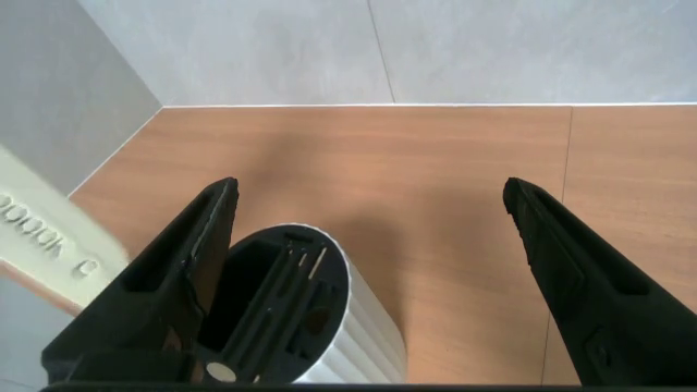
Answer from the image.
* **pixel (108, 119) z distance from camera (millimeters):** 995
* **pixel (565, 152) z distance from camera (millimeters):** 522
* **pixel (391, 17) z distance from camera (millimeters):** 606
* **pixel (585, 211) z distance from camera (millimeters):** 453
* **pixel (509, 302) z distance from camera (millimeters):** 408
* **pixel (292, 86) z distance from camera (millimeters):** 828
